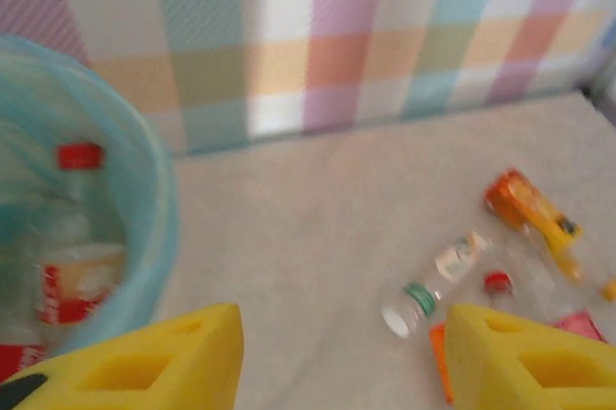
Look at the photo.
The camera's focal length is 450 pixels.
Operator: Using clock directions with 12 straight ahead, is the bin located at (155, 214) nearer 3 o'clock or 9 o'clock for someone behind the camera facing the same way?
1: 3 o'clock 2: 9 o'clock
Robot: 2
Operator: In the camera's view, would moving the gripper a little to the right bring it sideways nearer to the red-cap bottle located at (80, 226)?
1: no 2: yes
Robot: 1
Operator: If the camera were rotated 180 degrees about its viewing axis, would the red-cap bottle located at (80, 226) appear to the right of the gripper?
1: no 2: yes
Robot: 2
